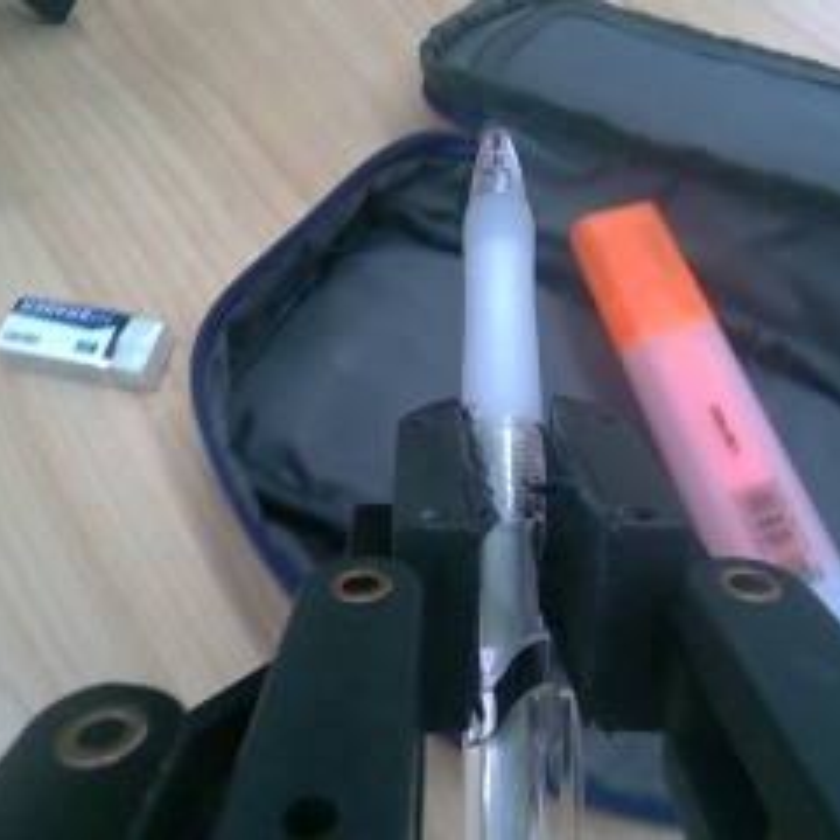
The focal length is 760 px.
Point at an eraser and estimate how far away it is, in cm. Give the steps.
Pixel: (68, 341)
Edges: (0, 327), (166, 357)
Size in pixels = √((166 - 0)² + (357 - 327)²) = 169 px
Physical size ≈ 4.5 cm
Depth = focal length × physical size / size in pixels = 760 × 4.5 / 169 = 20.2 cm
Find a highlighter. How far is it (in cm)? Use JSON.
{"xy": [757, 523], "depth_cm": 16.1}
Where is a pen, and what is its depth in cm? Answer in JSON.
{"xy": [519, 743], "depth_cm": 8.3}
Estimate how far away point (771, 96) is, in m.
0.235
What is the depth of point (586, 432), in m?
0.094
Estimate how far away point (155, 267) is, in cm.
22.8
